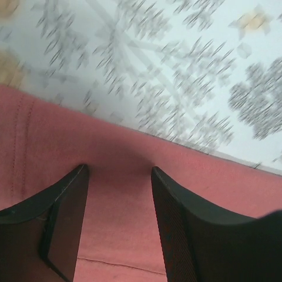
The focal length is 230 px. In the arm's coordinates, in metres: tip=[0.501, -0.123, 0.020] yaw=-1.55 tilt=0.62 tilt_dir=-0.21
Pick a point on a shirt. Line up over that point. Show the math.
Shirt: at (113, 235)
Where the gripper would land: (117, 169)
Gap right in the picture ≈ -0.002 m
Gap up in the picture ≈ -0.052 m
Picture right, in the arm's axes = (cos(yaw), sin(yaw)) = (cos(-1.55), sin(-1.55)) = (0.021, -1.000)
Picture up, in the arm's axes = (-sin(yaw), cos(yaw)) = (1.000, 0.021)
Move = gap right × picture right + gap up × picture up = -0.002 × (0.021, -1.000) + (-0.052) × (1.000, 0.021) = (-0.052, 0.001) m
Goal = tip + move = (0.501, -0.123) + (-0.052, 0.001) = (0.449, -0.122) m
Length of the move = √((-0.052)² + 0.001²) = 0.052 m
Lined up before the move (within 0.02 m)? 0.052 ≥ 0.02, so no
